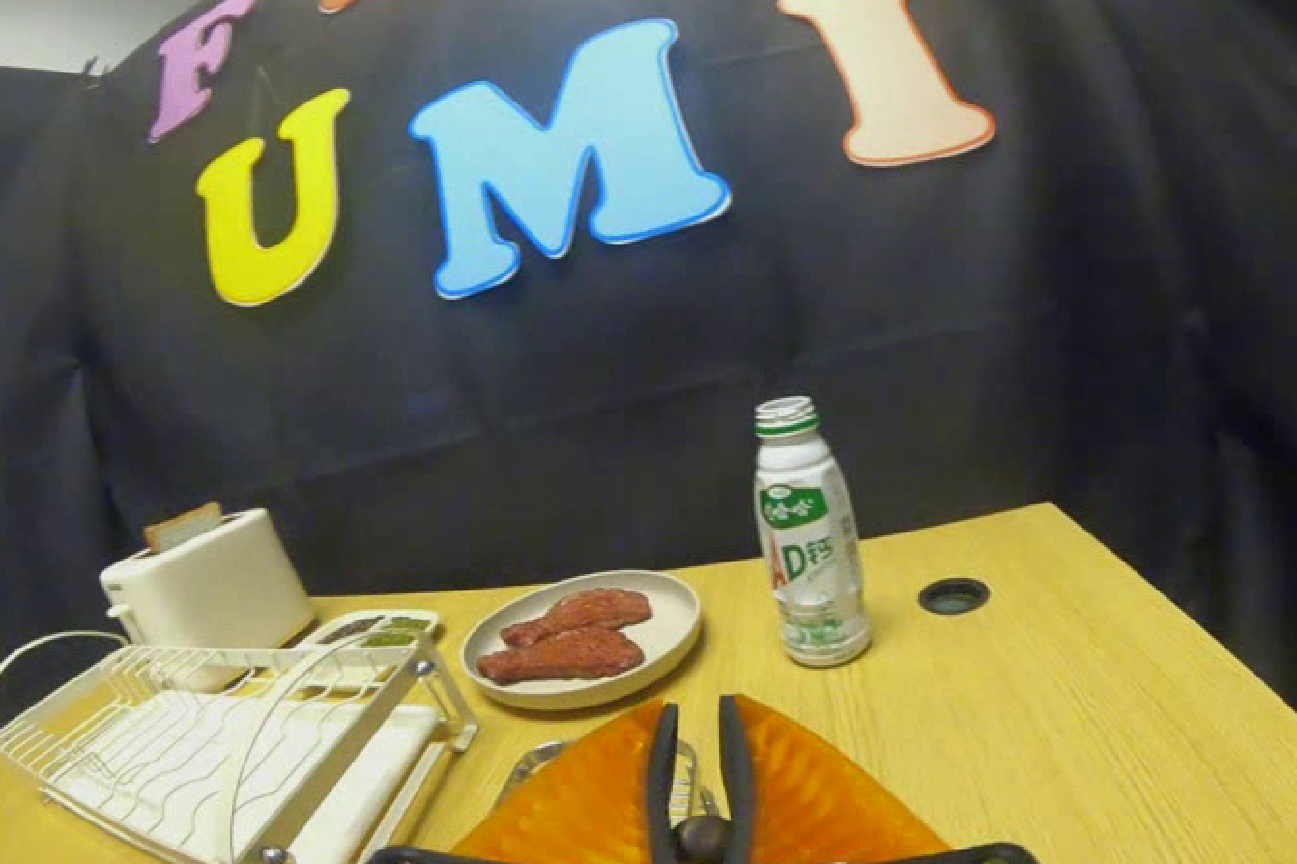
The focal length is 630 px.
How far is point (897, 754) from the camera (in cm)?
28.4
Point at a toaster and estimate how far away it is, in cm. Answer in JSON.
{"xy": [207, 578], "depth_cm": 47.7}
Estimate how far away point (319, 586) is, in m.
0.740
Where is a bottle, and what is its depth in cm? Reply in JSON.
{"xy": [808, 536], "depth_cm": 36.6}
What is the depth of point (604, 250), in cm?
60.4
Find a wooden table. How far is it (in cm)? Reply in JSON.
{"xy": [1151, 777], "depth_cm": 19.8}
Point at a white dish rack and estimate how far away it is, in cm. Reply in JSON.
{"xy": [223, 748], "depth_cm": 33.4}
